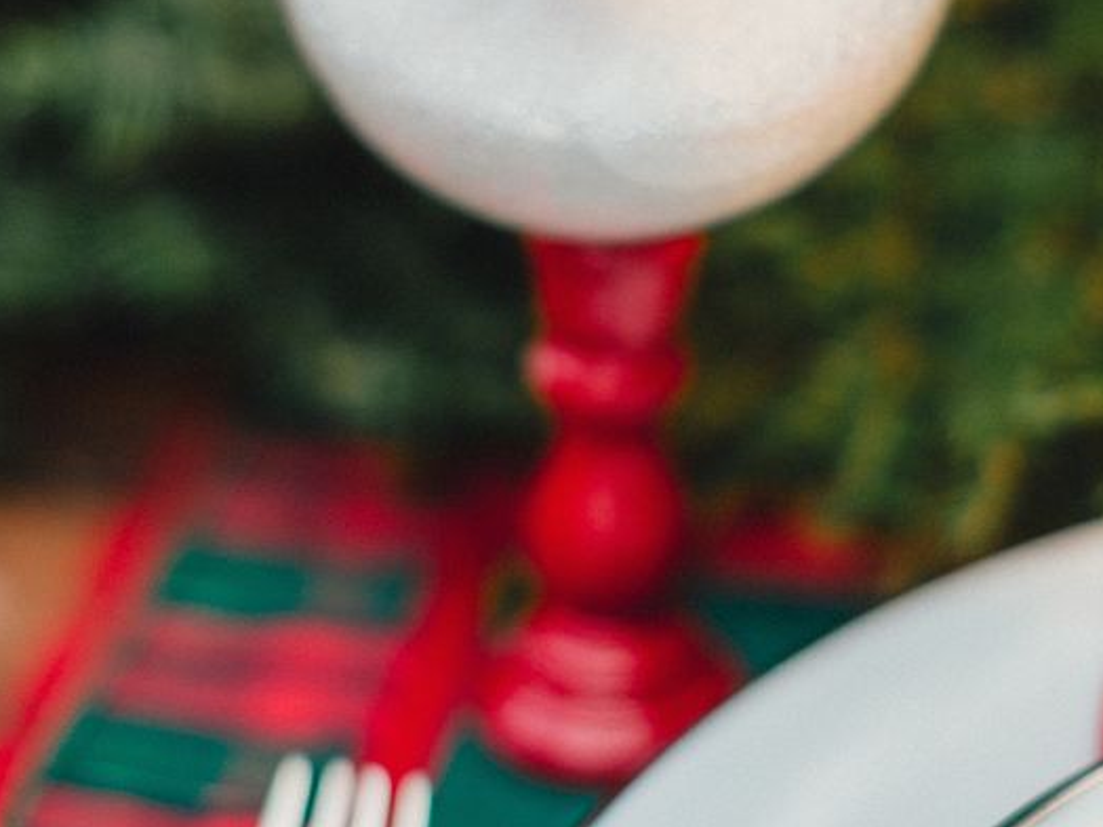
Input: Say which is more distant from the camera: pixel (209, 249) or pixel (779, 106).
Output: Pixel (209, 249)
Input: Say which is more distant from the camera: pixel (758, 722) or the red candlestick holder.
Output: The red candlestick holder
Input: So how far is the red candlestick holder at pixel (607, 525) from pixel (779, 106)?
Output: 8.7 centimetres
